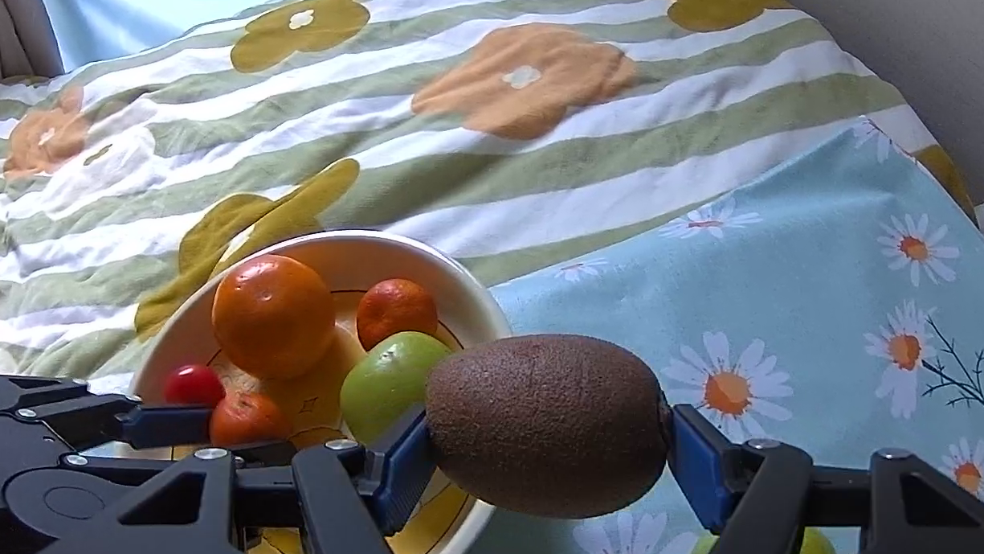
Is the brown fuzzy oval kiwi at (x=550, y=426) too wide for fingers limited to a 10cm opening?
A: Yes B: No
=> B
quick one: in the image, would the brown fuzzy oval kiwi at (x=550, y=426) go down or up to get to the bowl at (x=349, y=260)?
A: down B: up
=> B
Camera-relative depth: does the small red cherry tomato at (x=193, y=387) move closer or farther to get to the brown fuzzy oval kiwi at (x=550, y=426)?
A: closer B: farther
=> A
Which way, left or right, should the green apple at (x=389, y=379) be dragged across the image to reach the brown fuzzy oval kiwi at (x=550, y=426)?
A: right B: left
=> A
What horizontal direction, left or right, takes the brown fuzzy oval kiwi at (x=550, y=426) to the bowl at (x=349, y=260) in this picture?
A: left B: right
=> A
